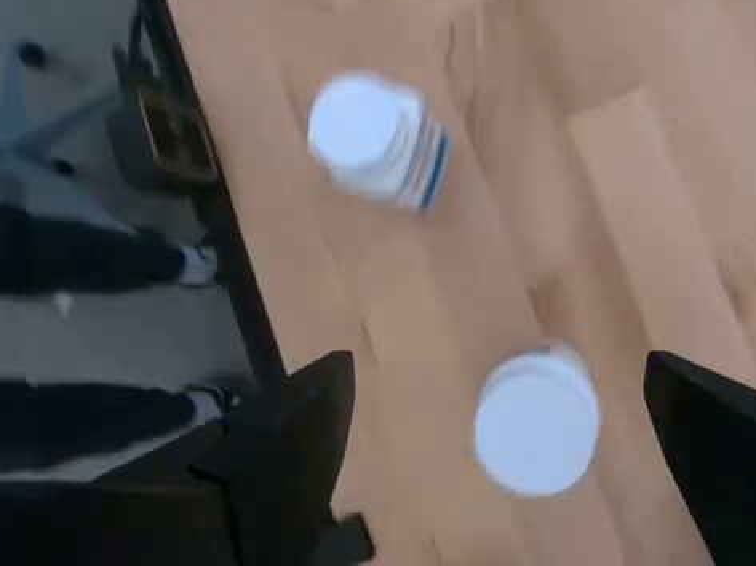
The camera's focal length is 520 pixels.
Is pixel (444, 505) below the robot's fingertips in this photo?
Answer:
Yes.
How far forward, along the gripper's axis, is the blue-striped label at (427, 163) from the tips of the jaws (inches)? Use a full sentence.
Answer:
Looking down the gripper's axis, the fingertips are behind the blue-striped label at (427, 163) by 6.5 in.
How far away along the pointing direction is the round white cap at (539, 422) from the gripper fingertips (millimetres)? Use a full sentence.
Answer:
Only counting the approach direction, the round white cap at (539, 422) is forward of the fingertip plane by 57 mm.
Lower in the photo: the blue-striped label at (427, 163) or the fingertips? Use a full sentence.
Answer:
The fingertips are lower in the photo.
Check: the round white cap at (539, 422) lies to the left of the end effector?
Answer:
no
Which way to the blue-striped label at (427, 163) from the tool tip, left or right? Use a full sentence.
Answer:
The lateral correction needed for the blue-striped label at (427, 163) is to the left.
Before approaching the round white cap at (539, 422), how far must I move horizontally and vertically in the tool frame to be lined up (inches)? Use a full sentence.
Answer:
In gripper coordinates, pointing the fingers straight at the round white cap at (539, 422) calls for a shift of 0.7 in to the right and 2.1 in down.
